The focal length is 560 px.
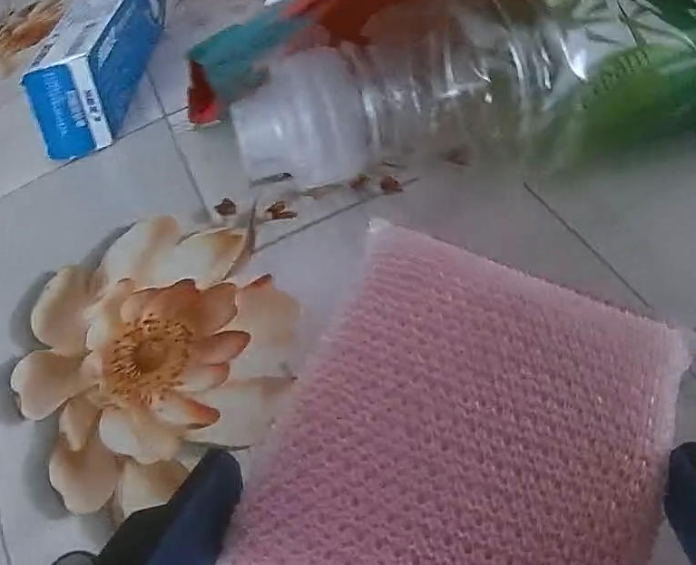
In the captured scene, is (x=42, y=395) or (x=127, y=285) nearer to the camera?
(x=42, y=395)

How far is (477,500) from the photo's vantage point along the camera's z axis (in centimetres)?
9.9

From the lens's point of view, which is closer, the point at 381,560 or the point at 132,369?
the point at 381,560

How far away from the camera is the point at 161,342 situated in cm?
16.4

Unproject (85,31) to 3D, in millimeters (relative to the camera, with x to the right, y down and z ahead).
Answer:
(-120, -108, 208)

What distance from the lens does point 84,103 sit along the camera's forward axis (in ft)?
0.683

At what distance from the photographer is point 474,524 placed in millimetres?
97

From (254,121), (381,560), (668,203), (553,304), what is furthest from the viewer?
(668,203)

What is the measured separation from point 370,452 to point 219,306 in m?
0.081

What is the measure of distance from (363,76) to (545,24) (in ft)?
0.174

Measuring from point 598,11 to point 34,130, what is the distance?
0.851 feet

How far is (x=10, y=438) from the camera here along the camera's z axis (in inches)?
5.81

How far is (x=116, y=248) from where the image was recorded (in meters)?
0.189

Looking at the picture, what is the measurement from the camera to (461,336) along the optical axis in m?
0.120

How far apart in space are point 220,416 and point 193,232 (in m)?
0.070

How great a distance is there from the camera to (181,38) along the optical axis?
0.282m

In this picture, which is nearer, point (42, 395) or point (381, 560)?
point (381, 560)

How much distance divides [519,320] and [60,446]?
13.4 cm

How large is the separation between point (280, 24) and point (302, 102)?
0.100ft

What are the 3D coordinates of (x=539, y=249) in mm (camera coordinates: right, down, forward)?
(60, -11, 170)

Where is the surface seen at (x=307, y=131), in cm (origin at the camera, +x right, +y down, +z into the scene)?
(-1.2, -4.0, 14.6)

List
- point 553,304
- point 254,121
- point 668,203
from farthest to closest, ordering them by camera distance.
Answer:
point 668,203
point 254,121
point 553,304

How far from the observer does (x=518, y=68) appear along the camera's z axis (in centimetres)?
13.9
